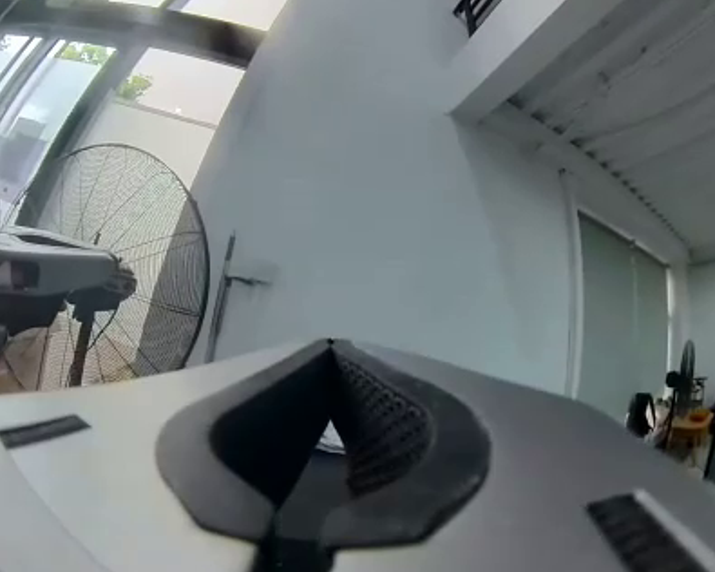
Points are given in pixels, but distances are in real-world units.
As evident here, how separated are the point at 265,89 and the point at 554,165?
6.908 ft

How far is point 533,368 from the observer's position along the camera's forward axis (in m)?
1.483

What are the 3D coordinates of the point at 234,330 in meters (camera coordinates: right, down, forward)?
(-0.445, 0.177, 0.973)

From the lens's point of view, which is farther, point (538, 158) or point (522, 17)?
point (538, 158)

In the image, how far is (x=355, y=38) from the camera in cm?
120.0

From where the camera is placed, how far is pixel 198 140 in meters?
1.214

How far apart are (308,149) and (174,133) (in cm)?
84.4

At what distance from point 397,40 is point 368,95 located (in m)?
0.609

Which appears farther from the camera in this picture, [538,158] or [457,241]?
[538,158]

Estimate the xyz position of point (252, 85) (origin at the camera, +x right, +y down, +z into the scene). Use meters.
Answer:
(-0.497, -0.919, 0.999)

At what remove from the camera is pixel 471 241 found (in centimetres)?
136.2

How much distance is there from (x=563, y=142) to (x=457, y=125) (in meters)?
1.045

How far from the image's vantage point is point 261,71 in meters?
1.011

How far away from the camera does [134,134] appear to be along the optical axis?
3.561ft

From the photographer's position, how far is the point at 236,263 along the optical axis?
3.202ft

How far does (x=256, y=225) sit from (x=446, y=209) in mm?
917

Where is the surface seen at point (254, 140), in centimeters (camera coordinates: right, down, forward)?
(-44.5, -60.8, 100.4)

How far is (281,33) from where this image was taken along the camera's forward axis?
1.048 metres

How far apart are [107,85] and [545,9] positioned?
2415mm

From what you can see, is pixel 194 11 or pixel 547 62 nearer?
pixel 547 62

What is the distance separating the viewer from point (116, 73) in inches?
38.77
